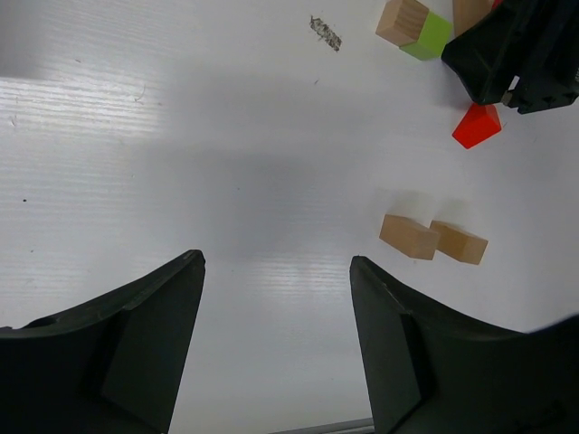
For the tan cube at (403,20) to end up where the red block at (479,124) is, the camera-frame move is 3 inches to the right, 2 inches down and 2 inches forward.
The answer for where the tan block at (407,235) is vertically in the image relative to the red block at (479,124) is down.
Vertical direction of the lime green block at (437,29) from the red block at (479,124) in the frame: up
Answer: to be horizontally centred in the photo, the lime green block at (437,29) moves left.
